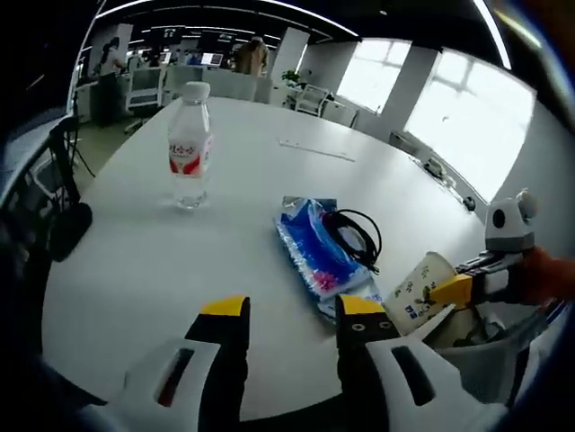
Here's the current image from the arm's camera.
**Question:** How far does the blue packet seen at (310,247) lie from the point of view of this shot?
**Answer:** 0.243 m

**Question:** Could you figure out which of the cup seen at (415,290) and the thin flat strip seen at (314,148) is farther away?
**Answer:** the thin flat strip

**Question:** Kindly provide the distance between pixel (356,85) and the thin flat strip seen at (314,148).
**Answer:** 4.113 m

**Question:** How far off is the white table seen at (136,261) from whoever took this picture?
**Answer:** 0.162 m

